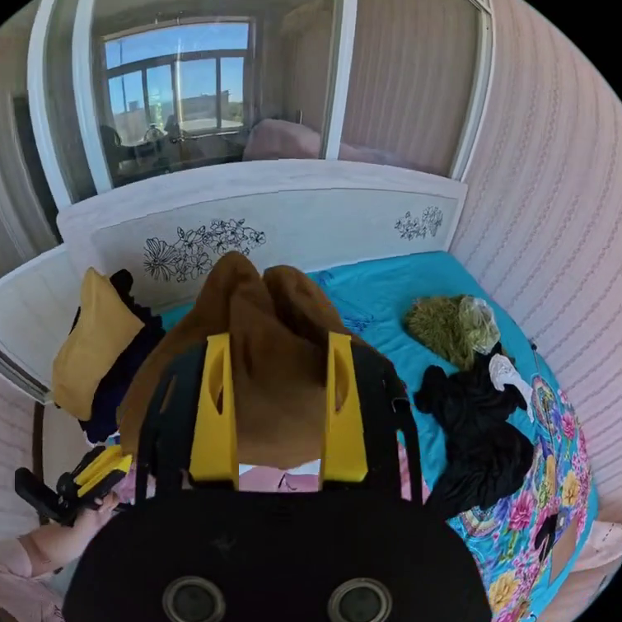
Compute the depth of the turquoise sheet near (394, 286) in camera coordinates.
43 in
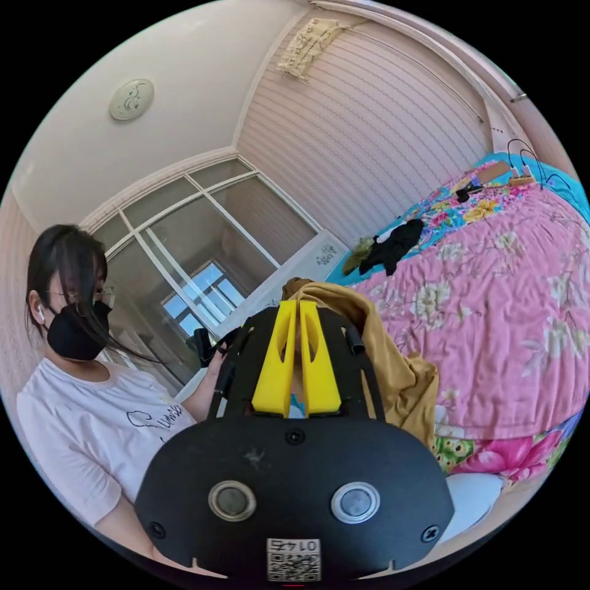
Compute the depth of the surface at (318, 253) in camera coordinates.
85 in
